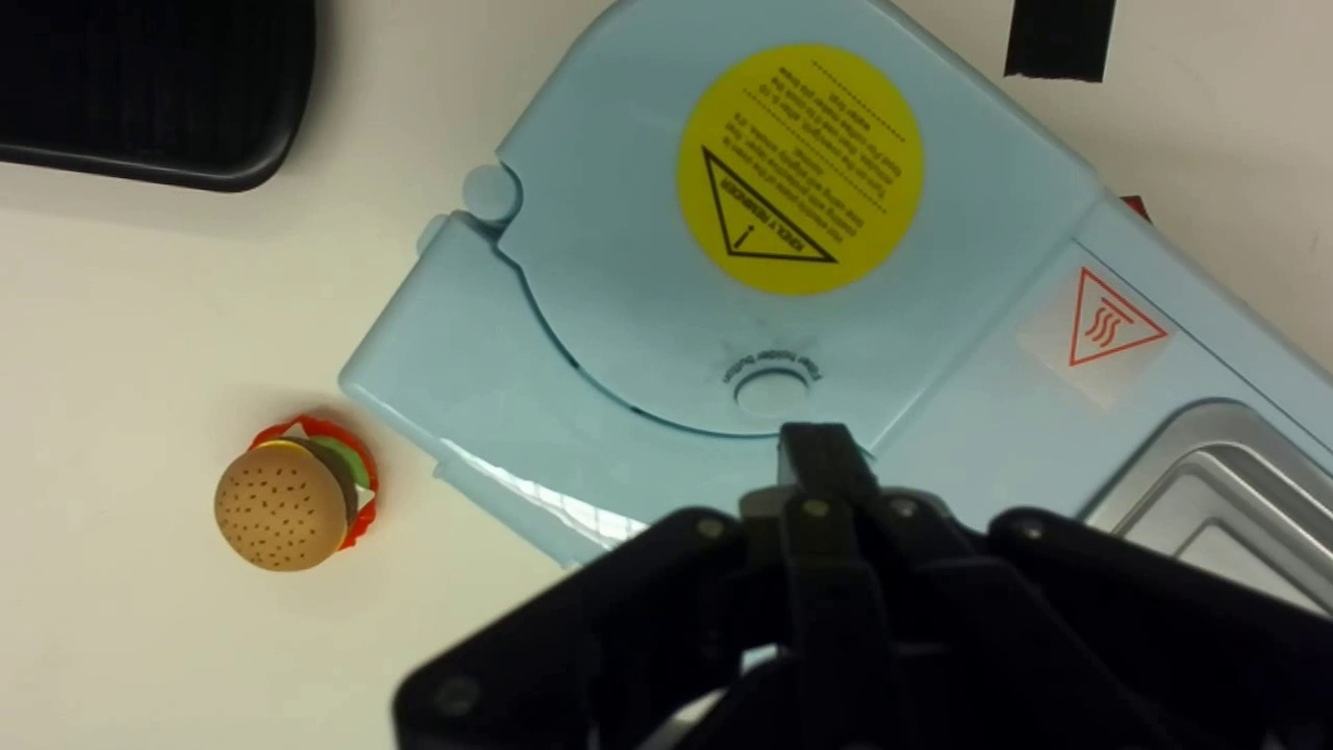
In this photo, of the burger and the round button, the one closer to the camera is the round button.
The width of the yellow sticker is 66 millimetres.
